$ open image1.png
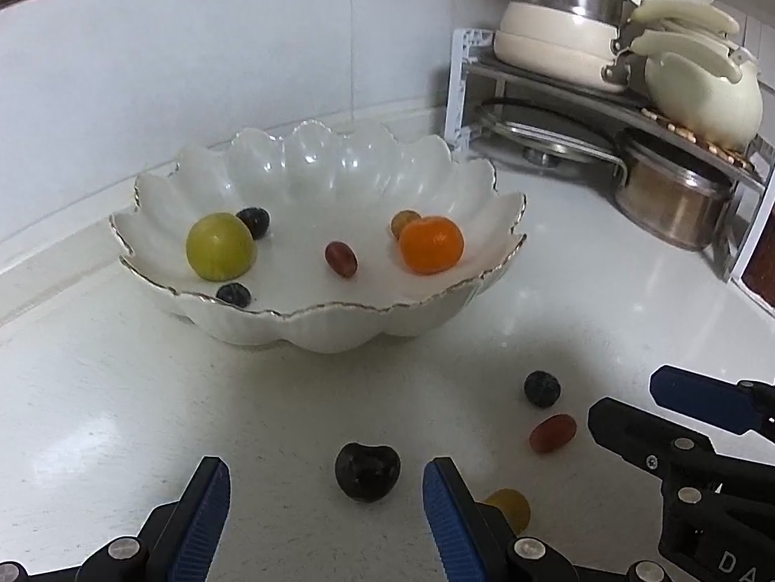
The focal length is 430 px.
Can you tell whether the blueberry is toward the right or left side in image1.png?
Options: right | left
right
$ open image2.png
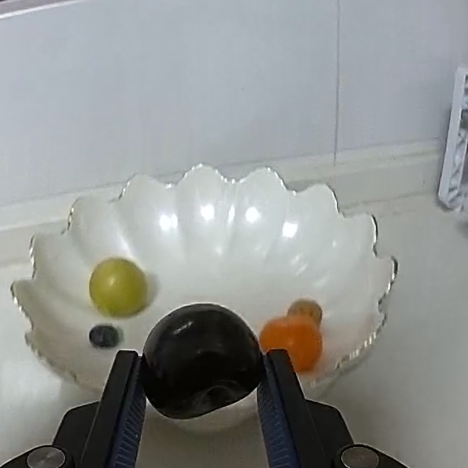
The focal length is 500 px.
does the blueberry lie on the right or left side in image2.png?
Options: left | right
left
